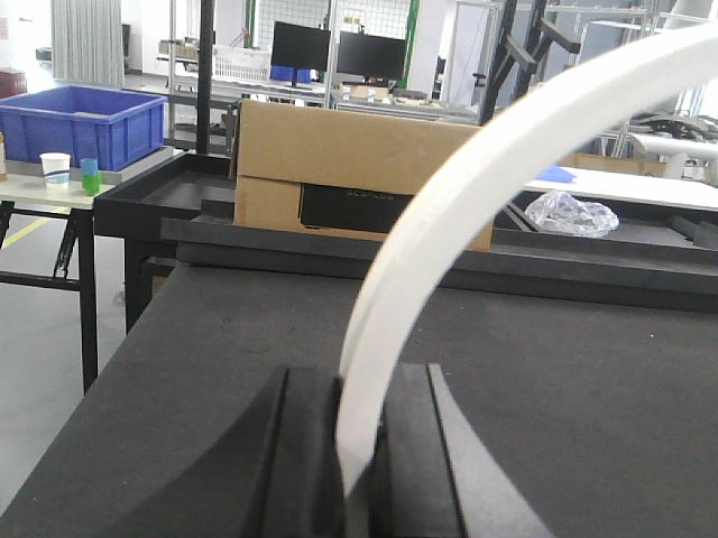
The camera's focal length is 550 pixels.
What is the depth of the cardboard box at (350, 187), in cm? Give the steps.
Actual span: about 21.2 cm
Edges: (345, 237), (358, 113)
Span in pixels = sqrt((358 - 345)^2 + (237 - 113)^2) = 125 px
Depth = focal length * actual span / span in pixels = 550 * 21.2 / 125 = 93.3 cm
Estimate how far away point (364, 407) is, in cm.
8.9
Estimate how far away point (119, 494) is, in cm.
49.4
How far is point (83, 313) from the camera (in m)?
1.48
